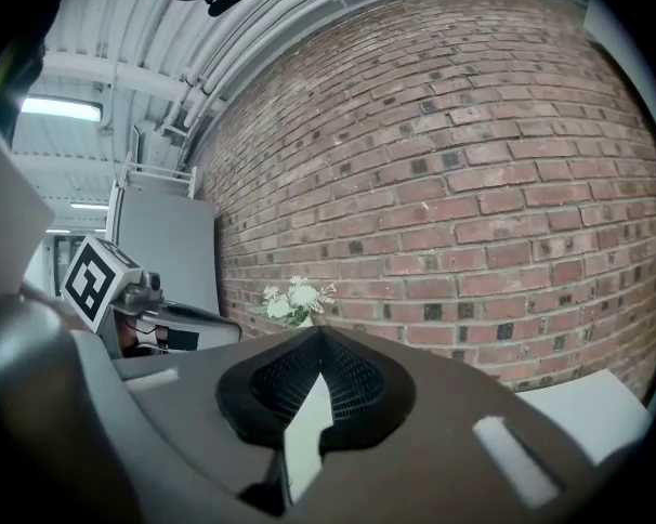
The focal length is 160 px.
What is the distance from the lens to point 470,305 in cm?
30.0

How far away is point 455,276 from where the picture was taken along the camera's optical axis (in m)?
0.317

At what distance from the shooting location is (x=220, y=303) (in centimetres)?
94.5

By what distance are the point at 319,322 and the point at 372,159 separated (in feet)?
1.693

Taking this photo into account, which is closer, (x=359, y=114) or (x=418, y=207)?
(x=418, y=207)

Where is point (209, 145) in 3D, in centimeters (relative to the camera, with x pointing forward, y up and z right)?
(110.7, 107.6, -111.5)

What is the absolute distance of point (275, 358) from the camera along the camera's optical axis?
0.065 metres

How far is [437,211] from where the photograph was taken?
327mm

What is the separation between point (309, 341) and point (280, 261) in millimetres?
538

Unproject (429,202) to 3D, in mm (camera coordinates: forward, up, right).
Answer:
(335, 135, 238)

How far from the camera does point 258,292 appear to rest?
0.693 metres

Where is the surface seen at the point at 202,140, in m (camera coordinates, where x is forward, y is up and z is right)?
(1.270, 1.347, -1.408)

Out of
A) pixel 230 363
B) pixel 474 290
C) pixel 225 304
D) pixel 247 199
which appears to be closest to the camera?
pixel 230 363

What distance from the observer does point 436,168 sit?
1.030ft

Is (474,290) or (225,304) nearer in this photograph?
(474,290)

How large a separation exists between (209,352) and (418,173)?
0.467 metres

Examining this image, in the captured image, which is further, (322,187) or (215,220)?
(215,220)

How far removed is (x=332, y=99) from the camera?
43.7 cm

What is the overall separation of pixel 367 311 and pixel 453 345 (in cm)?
23.5

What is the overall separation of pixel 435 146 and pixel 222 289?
1196 millimetres

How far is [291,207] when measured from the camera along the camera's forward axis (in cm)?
55.9

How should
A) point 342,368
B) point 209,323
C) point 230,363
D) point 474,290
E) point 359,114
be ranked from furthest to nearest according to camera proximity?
point 359,114 → point 474,290 → point 209,323 → point 342,368 → point 230,363

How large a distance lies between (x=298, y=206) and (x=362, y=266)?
0.996 ft
